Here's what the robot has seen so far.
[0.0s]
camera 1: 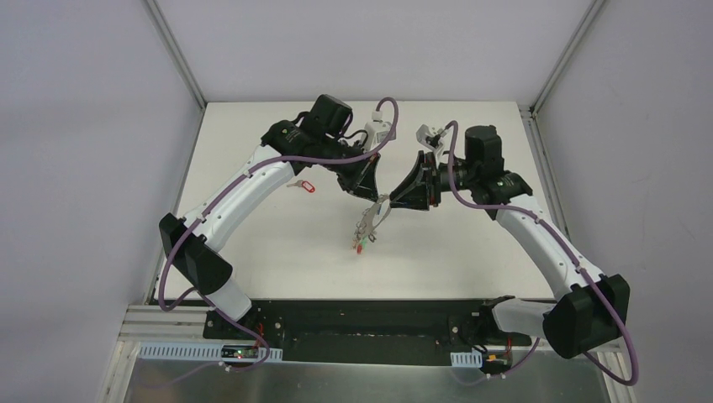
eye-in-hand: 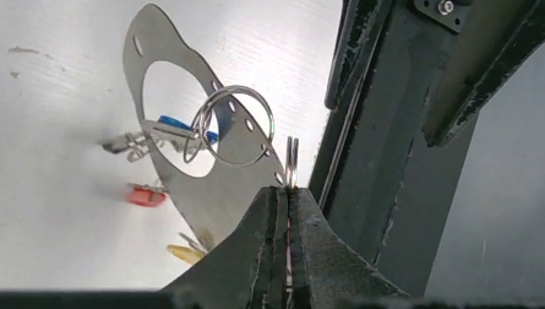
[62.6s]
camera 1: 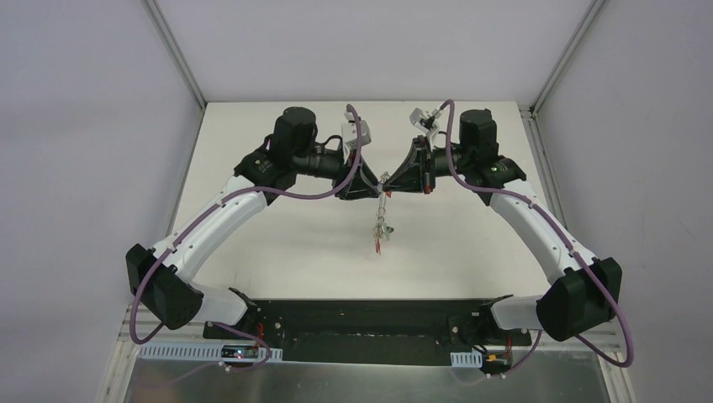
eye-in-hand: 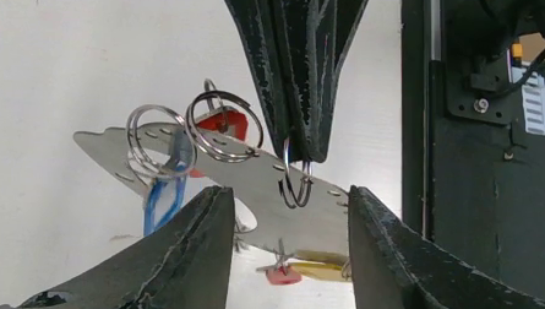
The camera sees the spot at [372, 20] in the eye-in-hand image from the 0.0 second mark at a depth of 120 mm.
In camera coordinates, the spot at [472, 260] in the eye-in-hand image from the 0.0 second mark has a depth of 531 mm.
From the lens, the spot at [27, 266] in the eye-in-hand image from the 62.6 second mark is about 407 mm away.
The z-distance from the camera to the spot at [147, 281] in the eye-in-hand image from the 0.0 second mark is 399 mm.
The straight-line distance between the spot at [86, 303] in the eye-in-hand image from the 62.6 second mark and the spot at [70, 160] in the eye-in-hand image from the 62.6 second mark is 392 mm.
